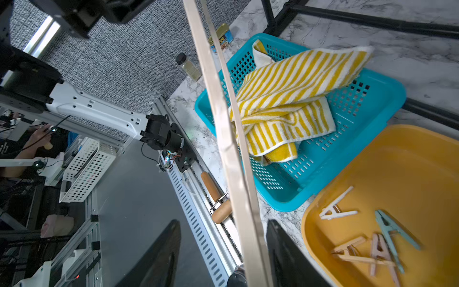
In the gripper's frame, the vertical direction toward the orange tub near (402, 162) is down.
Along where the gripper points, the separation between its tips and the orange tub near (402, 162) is 17.2 centimeters.
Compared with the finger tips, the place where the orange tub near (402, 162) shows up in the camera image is higher.
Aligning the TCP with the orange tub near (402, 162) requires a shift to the right.
